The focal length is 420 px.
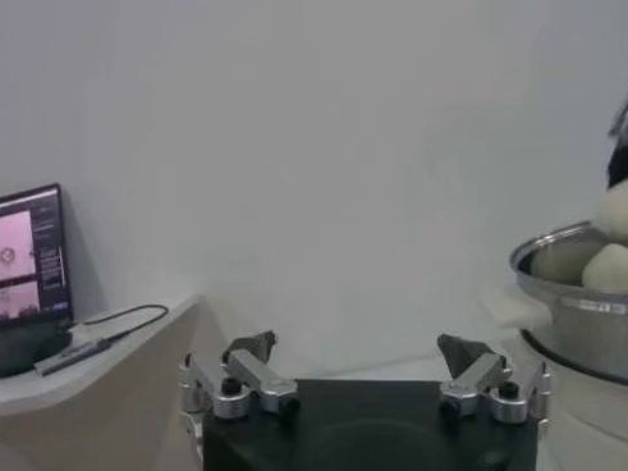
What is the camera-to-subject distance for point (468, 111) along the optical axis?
67.7cm

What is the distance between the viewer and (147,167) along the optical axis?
0.777 meters

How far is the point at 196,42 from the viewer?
73.6cm

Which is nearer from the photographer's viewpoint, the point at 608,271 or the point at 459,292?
the point at 608,271

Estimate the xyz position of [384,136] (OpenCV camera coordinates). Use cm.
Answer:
(11.9, -16.7, 70.4)

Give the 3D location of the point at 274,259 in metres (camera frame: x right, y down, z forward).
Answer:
(-0.070, 0.042, 0.760)

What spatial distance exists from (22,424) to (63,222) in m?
0.436

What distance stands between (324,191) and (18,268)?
0.567m

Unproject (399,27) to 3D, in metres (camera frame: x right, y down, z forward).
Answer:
(0.140, -0.339, 0.678)

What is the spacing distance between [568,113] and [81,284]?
916mm

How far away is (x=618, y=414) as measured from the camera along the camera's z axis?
31.8cm

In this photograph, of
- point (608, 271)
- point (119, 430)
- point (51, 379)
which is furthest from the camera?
point (119, 430)

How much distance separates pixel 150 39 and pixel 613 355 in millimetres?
804

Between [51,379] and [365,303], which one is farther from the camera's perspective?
[365,303]

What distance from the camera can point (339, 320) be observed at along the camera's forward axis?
29.77 inches

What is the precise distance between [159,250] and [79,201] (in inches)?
6.88

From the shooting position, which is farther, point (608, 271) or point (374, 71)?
point (374, 71)

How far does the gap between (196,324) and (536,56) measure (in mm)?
747

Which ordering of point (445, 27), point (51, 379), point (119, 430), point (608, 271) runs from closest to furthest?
point (608, 271) < point (51, 379) < point (445, 27) < point (119, 430)

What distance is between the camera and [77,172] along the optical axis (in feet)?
2.625

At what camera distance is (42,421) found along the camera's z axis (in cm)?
87.9

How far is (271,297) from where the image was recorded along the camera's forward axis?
77.0cm

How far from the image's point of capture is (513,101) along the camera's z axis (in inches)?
26.12
